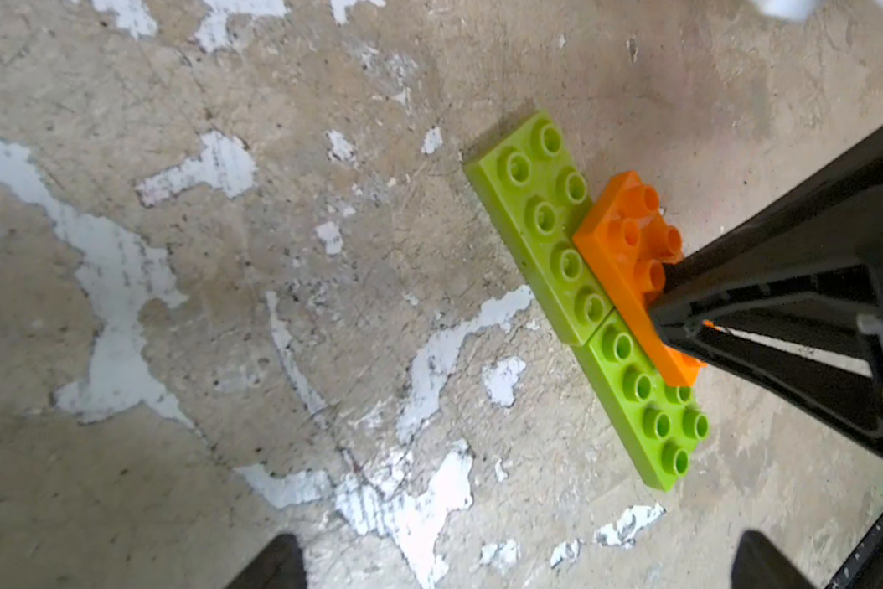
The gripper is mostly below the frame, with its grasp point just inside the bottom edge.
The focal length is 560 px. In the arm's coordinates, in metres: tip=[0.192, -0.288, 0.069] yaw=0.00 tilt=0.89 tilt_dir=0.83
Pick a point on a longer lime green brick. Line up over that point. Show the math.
Longer lime green brick: pixel (529, 183)
Where the gripper would land: (372, 491)
Error right in the image ≈ 0.041 m
Error up in the image ≈ 0.078 m
Image right, in the arm's axes = (cos(yaw), sin(yaw)) = (cos(0.00), sin(0.00)) = (1.000, 0.000)
Image up, in the arm's axes = (-sin(yaw), cos(yaw)) = (0.000, 1.000)
Move = error right × image right + error up × image up = 0.041 × (1.000, 0.000) + 0.078 × (0.000, 1.000) = (0.041, 0.078) m
New position = tip + move = (0.192, -0.288) + (0.041, 0.078) = (0.233, -0.210) m
Length of the move = √(0.041² + 0.078²) = 0.088 m
Lined up before the move (within 0.02 m)? 0.088 ≥ 0.02, so no
